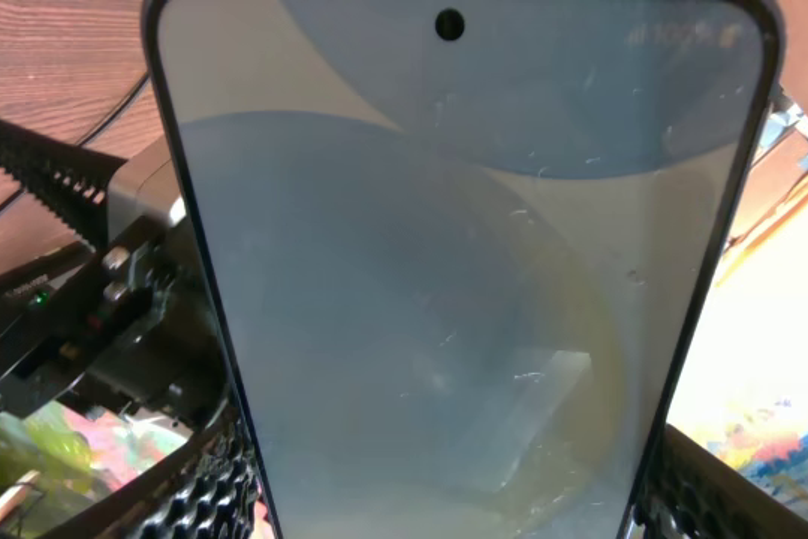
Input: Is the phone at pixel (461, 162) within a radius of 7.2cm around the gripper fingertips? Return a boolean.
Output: true
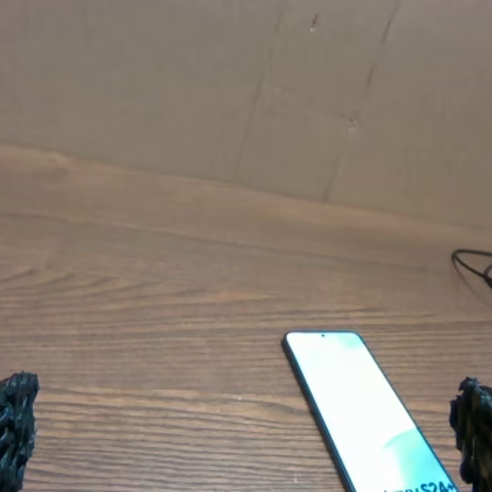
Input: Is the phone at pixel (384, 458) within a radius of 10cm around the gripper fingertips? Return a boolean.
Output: false
